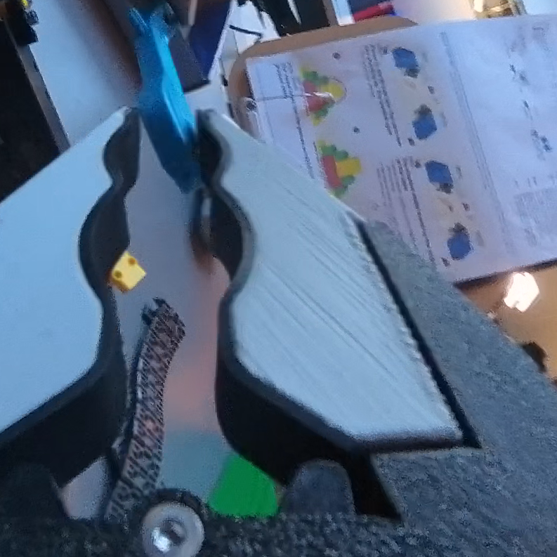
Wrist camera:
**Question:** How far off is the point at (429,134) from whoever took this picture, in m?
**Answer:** Its depth is about 0.639 m.

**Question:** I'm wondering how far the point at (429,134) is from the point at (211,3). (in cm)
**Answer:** That's roughly 31.3 cm.

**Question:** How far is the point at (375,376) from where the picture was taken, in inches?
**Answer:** Its depth is about 3.1 in.

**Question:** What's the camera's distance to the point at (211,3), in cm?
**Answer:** Looks like 67.2 cm.

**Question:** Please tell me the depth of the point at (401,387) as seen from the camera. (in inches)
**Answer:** About 3.1 in.

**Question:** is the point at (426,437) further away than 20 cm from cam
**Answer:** No.

